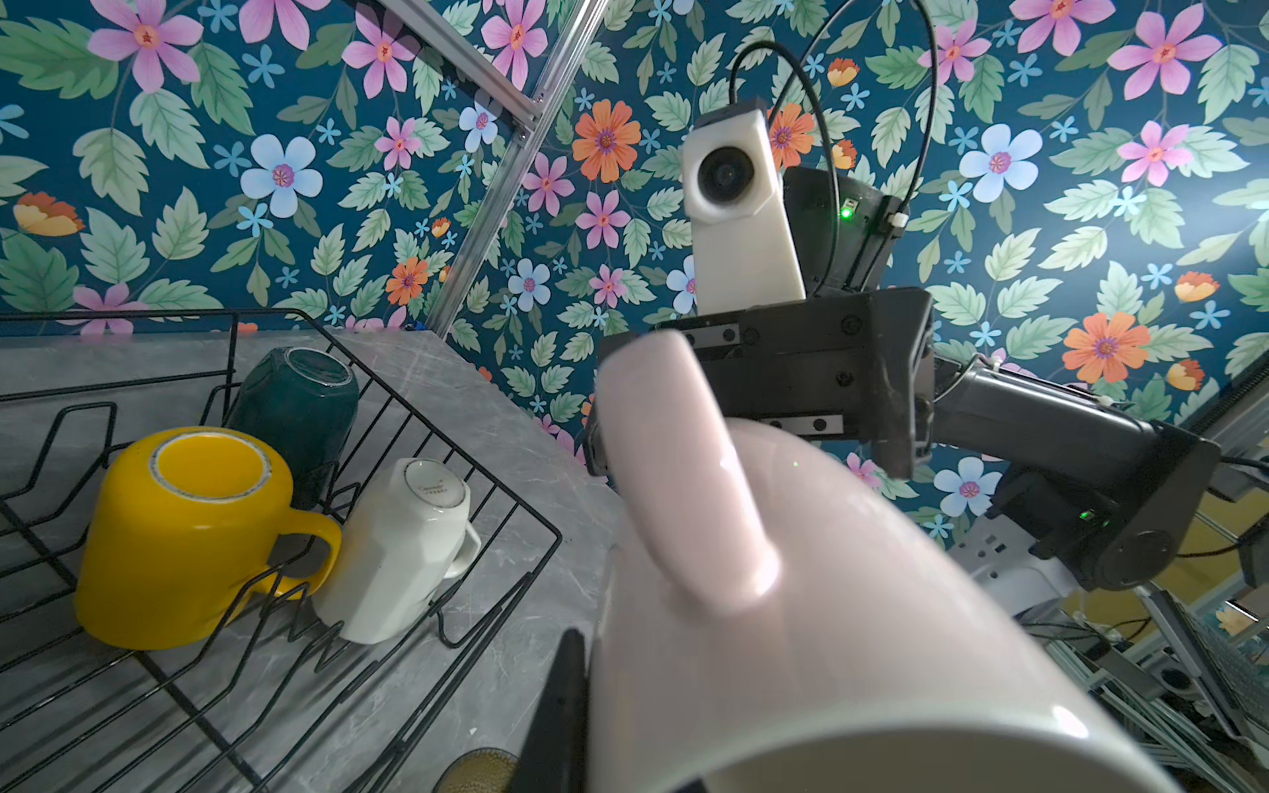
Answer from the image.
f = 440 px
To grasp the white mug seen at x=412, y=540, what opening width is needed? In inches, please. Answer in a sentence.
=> The span of the white mug seen at x=412, y=540 from edge to edge is 3.0 inches.
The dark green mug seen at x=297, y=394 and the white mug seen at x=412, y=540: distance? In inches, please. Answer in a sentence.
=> A string stretched from the dark green mug seen at x=297, y=394 to the white mug seen at x=412, y=540 would measure 5.2 inches.
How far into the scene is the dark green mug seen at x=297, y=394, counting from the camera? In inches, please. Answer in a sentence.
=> From the viewpoint of this photo, the dark green mug seen at x=297, y=394 is 12.5 inches away.
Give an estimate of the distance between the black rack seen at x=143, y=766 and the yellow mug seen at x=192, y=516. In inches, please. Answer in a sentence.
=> The segment joining the black rack seen at x=143, y=766 and the yellow mug seen at x=192, y=516 has a length of 5.1 inches.
